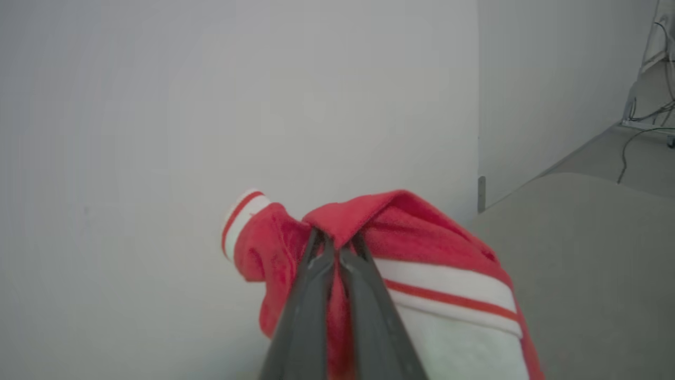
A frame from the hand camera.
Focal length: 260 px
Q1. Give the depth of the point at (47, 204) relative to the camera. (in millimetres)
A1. 320 millimetres, roughly.

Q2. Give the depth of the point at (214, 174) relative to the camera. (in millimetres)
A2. 406 millimetres, roughly.

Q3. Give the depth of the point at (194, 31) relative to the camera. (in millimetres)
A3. 331 millimetres, roughly.

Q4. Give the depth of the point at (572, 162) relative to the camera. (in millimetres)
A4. 1075 millimetres, roughly.

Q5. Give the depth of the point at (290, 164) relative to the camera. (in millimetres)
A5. 461 millimetres, roughly.

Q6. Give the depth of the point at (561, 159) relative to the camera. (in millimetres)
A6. 1005 millimetres, roughly.

